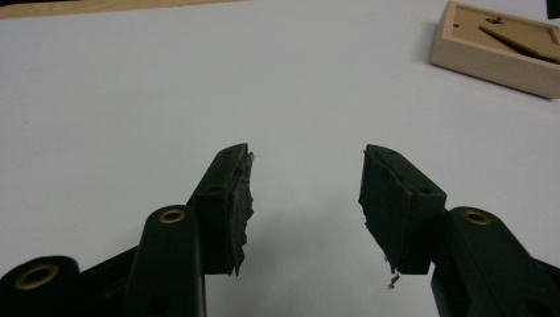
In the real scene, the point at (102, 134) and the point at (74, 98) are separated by 2.0 inches, point to point.
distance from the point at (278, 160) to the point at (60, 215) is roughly 5.0 inches
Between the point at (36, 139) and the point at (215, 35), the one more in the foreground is the point at (36, 139).
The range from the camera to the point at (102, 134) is 7.6 inches.
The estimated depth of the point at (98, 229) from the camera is 5.9 inches.
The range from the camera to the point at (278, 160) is 7.5 inches.
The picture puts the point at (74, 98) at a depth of 8.4 inches.
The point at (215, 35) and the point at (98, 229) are 8.8 inches apart.
